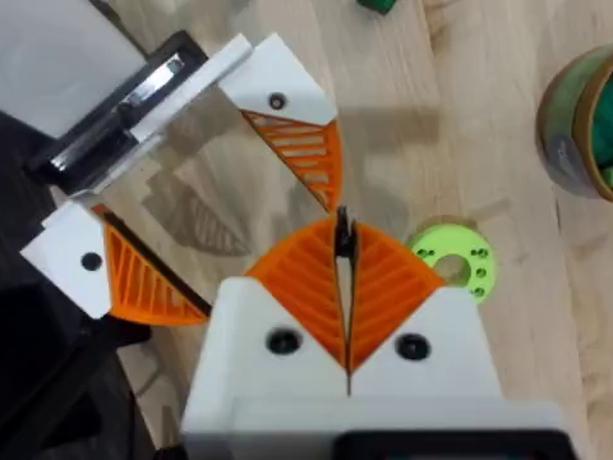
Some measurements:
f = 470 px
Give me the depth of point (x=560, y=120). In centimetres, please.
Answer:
Approximately 36.3 cm.
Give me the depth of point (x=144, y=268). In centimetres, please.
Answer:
Approximately 26.9 cm.
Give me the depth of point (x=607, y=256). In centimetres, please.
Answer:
Approximately 44.4 cm.
